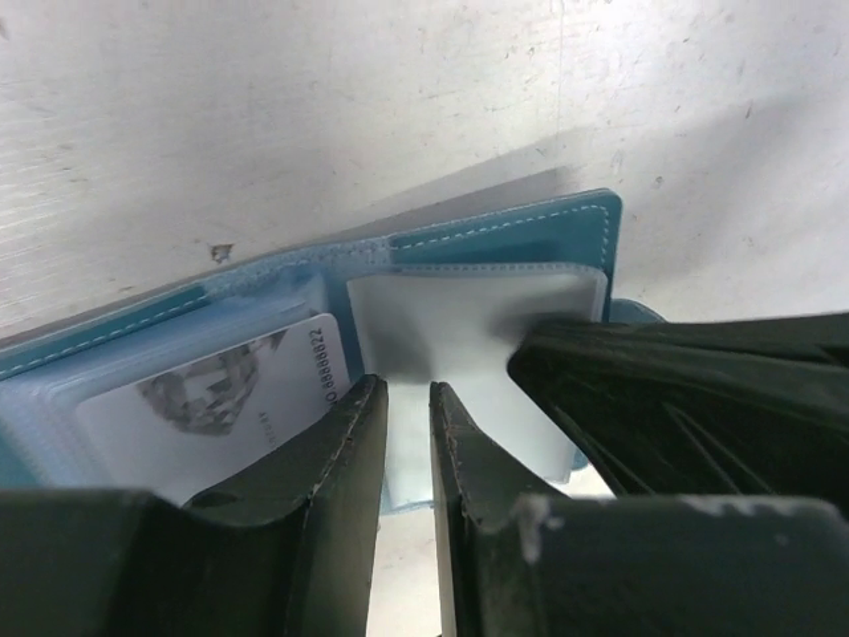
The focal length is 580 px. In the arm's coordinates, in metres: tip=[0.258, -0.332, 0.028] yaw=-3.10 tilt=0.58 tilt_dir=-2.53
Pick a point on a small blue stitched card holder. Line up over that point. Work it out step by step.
Small blue stitched card holder: at (503, 234)
Where the gripper would land: (400, 384)
Gap right in the image: about 0.029 m
Gap up in the image: about 0.038 m
Image right, in the arm's axes = (cos(yaw), sin(yaw)) = (cos(-3.10), sin(-3.10)) = (-0.999, -0.042)
Image up, in the arm's axes = (-sin(yaw), cos(yaw)) = (0.042, -0.999)
Move = gap right * image right + gap up * image up = 0.029 * (-0.999, -0.042) + 0.038 * (0.042, -0.999) = (-0.027, -0.039) m
Target = tip + move = (0.258, -0.332) + (-0.027, -0.039) = (0.231, -0.371) m
Length of the move = sqrt((-0.027)^2 + (-0.039)^2) = 0.047 m
Lined up to begin with (within 0.02 m)? 0.047 >= 0.02, so no
